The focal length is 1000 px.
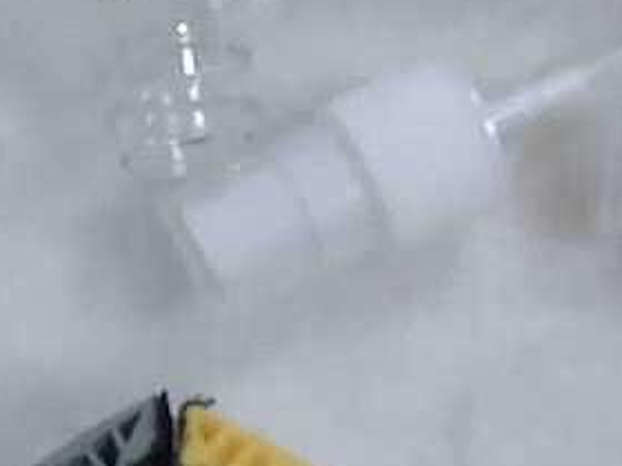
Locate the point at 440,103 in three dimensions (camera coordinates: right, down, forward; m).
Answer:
(0.018, -0.018, 0.140)

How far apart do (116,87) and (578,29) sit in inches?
2.82

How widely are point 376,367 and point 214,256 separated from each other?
0.097 feet

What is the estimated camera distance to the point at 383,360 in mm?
146

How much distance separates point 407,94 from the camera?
141 mm

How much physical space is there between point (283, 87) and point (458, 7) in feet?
0.097

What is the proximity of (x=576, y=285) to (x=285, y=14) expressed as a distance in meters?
0.061

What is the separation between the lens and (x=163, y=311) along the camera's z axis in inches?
5.91

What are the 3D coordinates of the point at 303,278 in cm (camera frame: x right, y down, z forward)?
(-0.1, 0.7, 14.3)

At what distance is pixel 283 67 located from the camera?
0.158 meters

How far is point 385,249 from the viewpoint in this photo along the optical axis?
0.469ft

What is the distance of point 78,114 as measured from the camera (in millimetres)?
159

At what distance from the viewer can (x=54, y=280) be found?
15.2 cm

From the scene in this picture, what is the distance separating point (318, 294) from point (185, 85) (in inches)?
1.57

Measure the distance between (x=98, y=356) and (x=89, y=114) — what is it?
39 mm

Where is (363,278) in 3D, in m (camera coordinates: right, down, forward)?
(0.008, 0.007, 0.150)

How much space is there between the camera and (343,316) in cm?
14.8

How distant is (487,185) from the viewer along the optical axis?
142 millimetres
